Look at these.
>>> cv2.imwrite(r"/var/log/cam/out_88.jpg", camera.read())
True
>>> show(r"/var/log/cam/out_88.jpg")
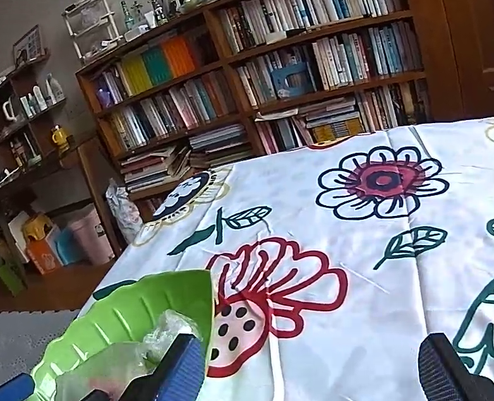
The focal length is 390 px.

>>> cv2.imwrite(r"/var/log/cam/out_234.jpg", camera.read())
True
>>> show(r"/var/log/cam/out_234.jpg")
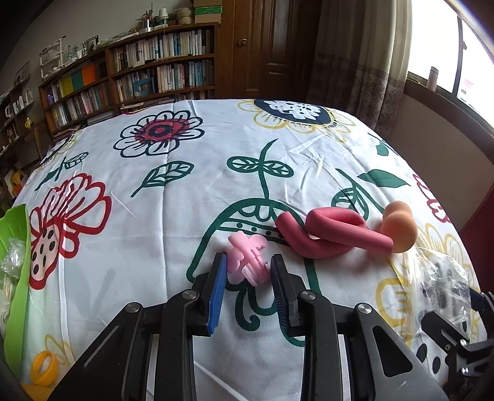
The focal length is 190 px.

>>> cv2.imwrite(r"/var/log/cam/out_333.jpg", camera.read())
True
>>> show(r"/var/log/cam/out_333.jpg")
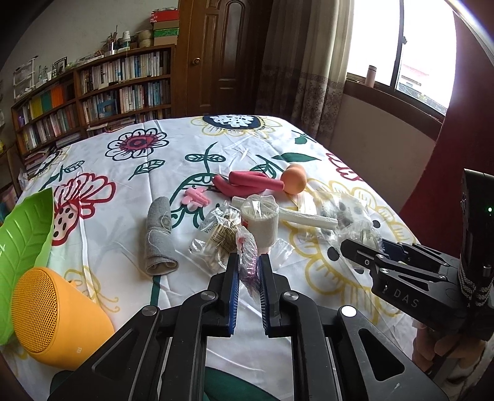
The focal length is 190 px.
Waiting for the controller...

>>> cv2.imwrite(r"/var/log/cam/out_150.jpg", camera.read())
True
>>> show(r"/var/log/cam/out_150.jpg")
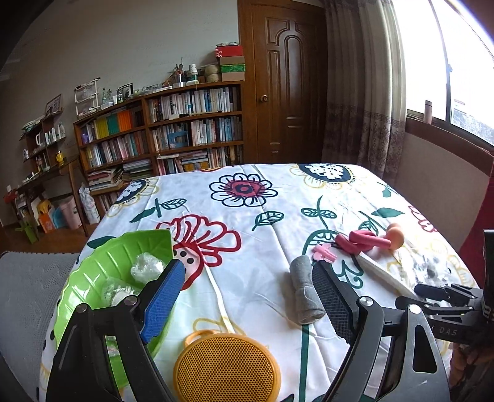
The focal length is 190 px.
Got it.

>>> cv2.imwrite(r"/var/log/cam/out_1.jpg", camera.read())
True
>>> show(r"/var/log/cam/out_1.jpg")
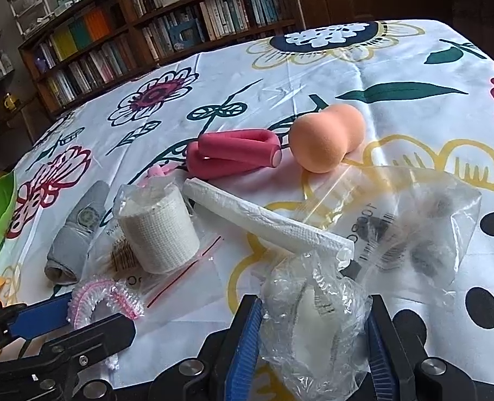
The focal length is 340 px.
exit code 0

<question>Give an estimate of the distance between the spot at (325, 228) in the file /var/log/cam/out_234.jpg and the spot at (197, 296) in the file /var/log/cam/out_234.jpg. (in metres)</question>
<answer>0.09 m</answer>
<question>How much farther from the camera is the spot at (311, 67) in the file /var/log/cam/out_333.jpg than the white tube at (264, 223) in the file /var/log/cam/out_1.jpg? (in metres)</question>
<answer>0.86 m</answer>
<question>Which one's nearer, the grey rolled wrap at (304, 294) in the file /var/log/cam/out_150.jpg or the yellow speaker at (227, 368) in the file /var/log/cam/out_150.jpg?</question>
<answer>The yellow speaker</answer>
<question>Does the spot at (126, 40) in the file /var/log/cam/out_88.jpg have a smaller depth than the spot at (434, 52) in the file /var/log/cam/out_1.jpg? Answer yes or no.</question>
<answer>No</answer>
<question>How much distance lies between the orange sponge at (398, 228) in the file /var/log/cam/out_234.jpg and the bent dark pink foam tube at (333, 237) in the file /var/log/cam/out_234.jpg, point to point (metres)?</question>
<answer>0.07 m</answer>
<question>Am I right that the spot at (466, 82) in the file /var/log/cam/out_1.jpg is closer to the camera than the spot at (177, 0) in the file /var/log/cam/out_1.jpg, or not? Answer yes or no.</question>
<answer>Yes</answer>
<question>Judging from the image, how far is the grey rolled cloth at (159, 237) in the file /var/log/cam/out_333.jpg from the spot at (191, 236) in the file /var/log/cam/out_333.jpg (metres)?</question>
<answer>0.04 m</answer>
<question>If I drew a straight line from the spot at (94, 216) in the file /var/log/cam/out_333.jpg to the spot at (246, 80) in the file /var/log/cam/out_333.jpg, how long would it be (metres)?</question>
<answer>1.86 m</answer>
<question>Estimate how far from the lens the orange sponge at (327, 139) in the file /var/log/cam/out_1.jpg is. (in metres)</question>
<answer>0.19 m</answer>
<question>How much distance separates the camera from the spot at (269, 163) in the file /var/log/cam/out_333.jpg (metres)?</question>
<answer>0.33 m</answer>
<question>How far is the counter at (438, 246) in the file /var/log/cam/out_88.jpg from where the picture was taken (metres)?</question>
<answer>0.29 m</answer>
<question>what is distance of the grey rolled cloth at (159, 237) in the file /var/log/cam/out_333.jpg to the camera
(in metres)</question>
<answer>0.17 m</answer>
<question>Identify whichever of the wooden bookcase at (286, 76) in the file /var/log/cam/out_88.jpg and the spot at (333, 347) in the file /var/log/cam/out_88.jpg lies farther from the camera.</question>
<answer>The wooden bookcase at (286, 76) in the file /var/log/cam/out_88.jpg</answer>
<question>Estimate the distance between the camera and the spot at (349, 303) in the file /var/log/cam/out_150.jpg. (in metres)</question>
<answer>0.07 m</answer>
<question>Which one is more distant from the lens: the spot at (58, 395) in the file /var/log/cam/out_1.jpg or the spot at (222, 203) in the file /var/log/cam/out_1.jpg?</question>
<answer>The spot at (222, 203) in the file /var/log/cam/out_1.jpg</answer>
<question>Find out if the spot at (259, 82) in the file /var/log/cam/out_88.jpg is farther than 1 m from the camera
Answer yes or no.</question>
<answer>Yes</answer>
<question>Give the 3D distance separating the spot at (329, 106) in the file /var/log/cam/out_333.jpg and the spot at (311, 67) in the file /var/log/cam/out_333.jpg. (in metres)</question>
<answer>0.33 m</answer>
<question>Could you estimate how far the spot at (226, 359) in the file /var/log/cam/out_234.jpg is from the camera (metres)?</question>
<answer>0.08 m</answer>
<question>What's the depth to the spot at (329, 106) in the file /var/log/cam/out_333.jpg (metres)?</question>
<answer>1.11 m</answer>
